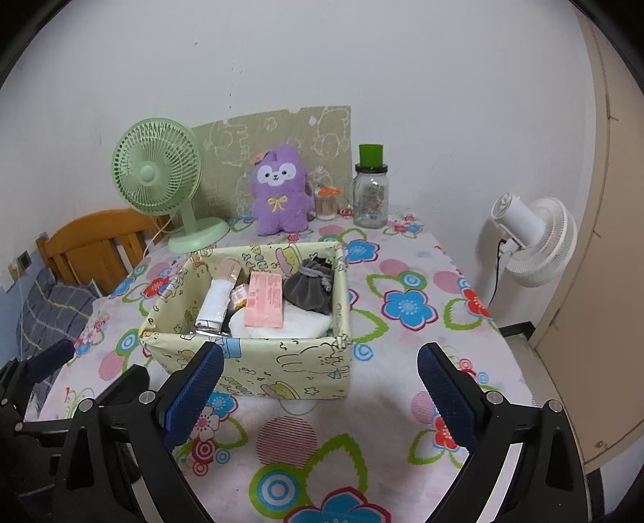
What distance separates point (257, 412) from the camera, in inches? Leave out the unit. 8.7
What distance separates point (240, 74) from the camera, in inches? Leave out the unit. 17.5
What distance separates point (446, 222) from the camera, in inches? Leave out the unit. 26.8
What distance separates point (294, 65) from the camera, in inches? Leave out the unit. 17.3
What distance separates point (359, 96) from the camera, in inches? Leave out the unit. 19.3
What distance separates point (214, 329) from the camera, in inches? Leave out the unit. 9.6
